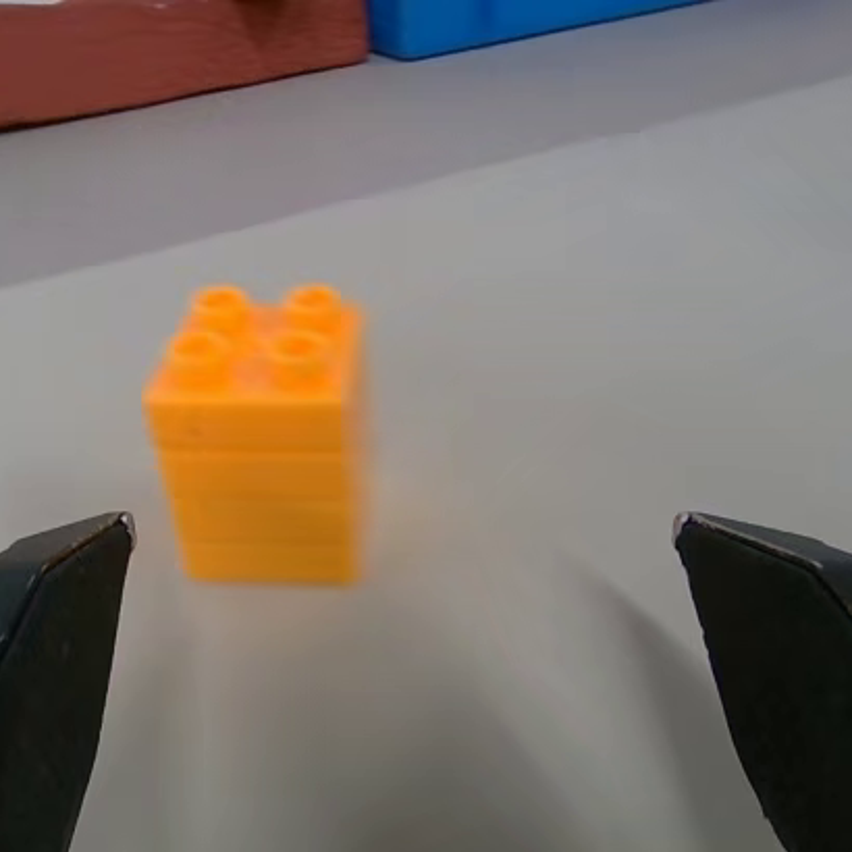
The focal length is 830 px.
the cube located at (x=254, y=435) width (real) - 3.0 centimetres
the cube located at (x=254, y=435) longest visible dimension - 4.6 centimetres
the cube located at (x=254, y=435) distance to camera - 11.9 centimetres
